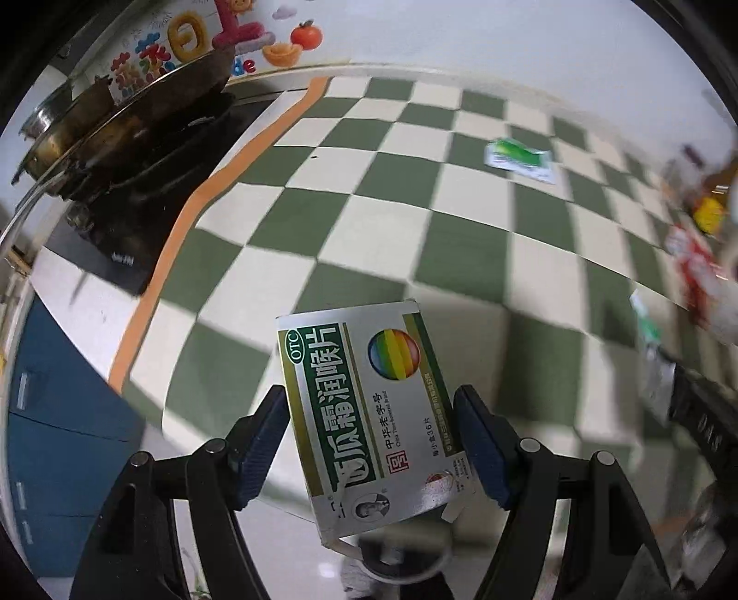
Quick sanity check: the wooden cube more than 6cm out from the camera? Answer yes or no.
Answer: I can't find the wooden cube in this picture.
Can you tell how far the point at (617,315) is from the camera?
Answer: 19.3cm.
